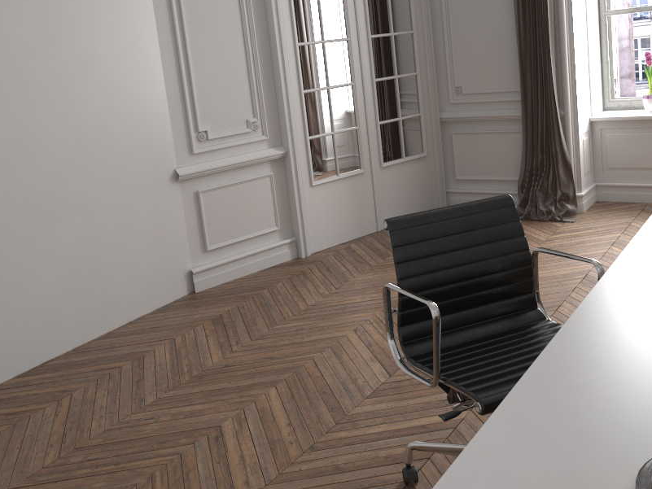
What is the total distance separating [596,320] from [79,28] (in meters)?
3.20

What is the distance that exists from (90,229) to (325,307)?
54.9 inches

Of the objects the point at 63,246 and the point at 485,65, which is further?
the point at 485,65

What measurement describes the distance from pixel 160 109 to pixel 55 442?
2094 mm

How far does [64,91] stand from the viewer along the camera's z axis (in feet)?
12.6

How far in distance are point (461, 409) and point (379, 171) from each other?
359cm

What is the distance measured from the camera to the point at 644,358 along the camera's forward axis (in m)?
1.59

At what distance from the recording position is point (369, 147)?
548 cm

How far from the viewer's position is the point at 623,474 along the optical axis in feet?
4.00

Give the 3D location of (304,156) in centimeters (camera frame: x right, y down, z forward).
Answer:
(-15, -63, 510)

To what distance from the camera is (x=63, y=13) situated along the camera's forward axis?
12.4 feet

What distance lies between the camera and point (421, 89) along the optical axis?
5.72 metres

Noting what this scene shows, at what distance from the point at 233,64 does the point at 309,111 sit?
0.68 metres

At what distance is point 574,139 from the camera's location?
5.40m

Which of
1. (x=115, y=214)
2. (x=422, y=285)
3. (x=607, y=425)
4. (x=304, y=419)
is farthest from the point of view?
(x=115, y=214)

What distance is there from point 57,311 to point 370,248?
2.21 metres

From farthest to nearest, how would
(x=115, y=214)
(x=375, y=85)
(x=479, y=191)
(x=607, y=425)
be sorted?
(x=479, y=191) > (x=375, y=85) > (x=115, y=214) > (x=607, y=425)

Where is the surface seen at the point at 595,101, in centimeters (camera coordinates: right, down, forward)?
(217, -115, 568)

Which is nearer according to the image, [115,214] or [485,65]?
[115,214]

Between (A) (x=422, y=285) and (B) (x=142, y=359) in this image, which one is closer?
(A) (x=422, y=285)

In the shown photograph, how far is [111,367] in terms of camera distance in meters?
3.75

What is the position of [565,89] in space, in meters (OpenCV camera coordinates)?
(1.80, -1.16, 5.28)

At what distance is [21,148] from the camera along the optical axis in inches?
144
